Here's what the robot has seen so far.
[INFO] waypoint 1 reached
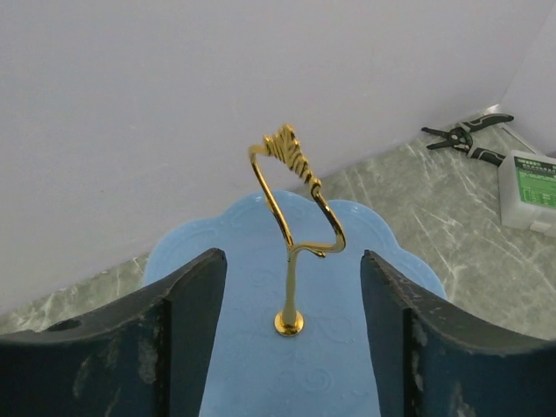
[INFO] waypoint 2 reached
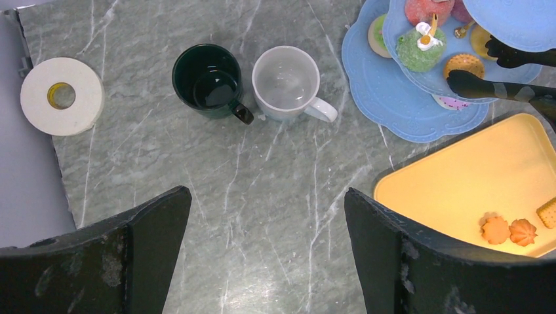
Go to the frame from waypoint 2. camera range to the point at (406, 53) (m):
0.345
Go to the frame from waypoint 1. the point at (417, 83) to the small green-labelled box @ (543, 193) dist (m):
0.211
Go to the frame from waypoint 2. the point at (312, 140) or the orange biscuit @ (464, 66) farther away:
point at (312, 140)
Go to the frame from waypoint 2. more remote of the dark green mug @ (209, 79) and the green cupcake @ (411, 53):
dark green mug
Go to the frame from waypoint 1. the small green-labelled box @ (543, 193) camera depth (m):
0.444
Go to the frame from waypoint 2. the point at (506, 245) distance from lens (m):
0.457
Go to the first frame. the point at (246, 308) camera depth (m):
0.193
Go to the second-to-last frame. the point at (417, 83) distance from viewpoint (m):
0.484
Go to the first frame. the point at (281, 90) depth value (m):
0.387
